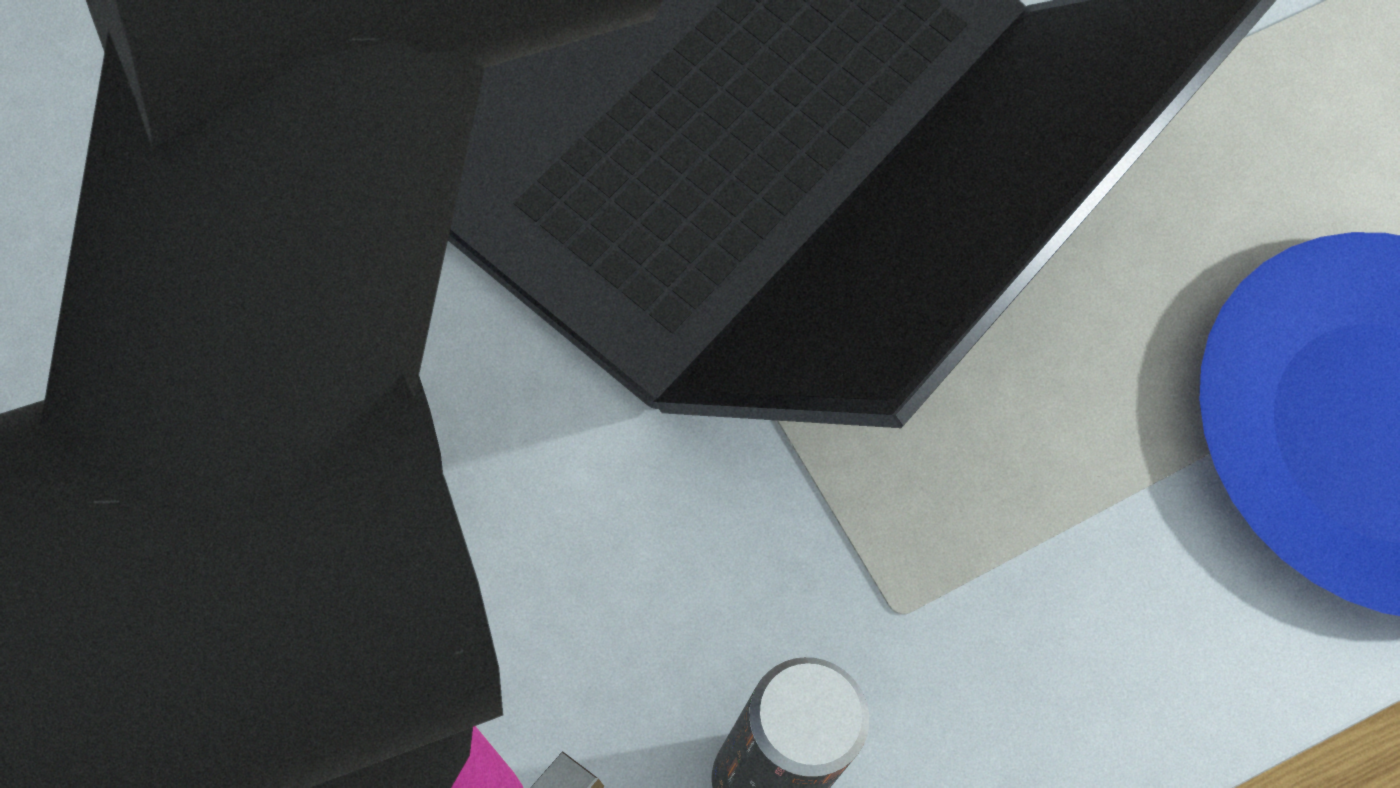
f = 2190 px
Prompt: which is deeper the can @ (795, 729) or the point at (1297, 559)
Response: the point at (1297, 559)

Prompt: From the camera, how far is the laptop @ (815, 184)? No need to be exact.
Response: approx. 1193 millimeters

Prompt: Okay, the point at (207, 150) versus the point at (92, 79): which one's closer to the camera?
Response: the point at (207, 150)

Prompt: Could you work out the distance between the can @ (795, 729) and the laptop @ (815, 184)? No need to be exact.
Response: approx. 357 millimeters

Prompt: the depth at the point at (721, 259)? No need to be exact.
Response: approx. 1167 millimeters

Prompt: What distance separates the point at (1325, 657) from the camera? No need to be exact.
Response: approx. 1138 millimeters

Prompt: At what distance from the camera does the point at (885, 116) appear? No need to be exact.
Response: approx. 1216 millimeters

